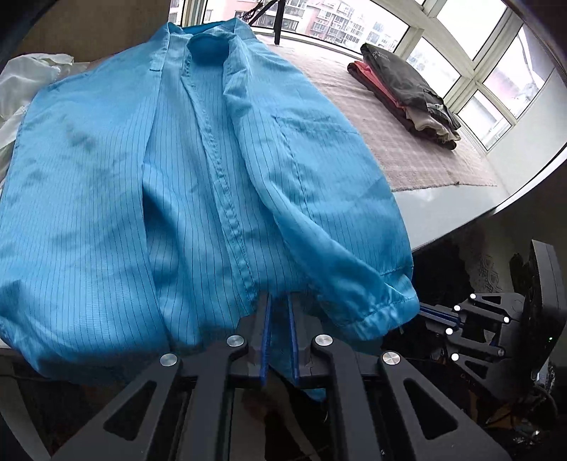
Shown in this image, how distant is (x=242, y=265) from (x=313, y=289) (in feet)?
0.147

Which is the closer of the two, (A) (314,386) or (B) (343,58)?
(A) (314,386)

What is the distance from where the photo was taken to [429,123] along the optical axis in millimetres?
315

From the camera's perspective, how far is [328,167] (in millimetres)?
166

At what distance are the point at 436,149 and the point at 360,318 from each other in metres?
0.472

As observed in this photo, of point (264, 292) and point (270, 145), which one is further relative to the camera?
point (270, 145)

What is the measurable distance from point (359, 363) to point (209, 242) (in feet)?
0.362

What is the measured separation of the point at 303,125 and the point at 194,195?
11.7 cm

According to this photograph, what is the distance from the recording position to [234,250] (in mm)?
128

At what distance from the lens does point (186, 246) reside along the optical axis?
0.412ft

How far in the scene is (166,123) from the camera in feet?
0.571

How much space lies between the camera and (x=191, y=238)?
12.9cm

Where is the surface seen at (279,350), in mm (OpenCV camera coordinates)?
(-1, 68, 121)

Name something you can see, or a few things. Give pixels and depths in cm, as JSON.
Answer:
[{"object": "blue striped coat", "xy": [198, 170], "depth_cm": 15.6}, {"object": "pale glossy table", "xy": [450, 209], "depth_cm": 27.0}, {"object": "pinkish checked mat", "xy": [400, 141], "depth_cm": 31.1}]

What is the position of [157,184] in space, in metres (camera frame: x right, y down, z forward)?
(-0.087, -0.039, 0.131)

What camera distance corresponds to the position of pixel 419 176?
10.75 inches

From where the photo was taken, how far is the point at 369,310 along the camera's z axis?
0.121m

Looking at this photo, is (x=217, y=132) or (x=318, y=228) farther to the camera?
(x=217, y=132)
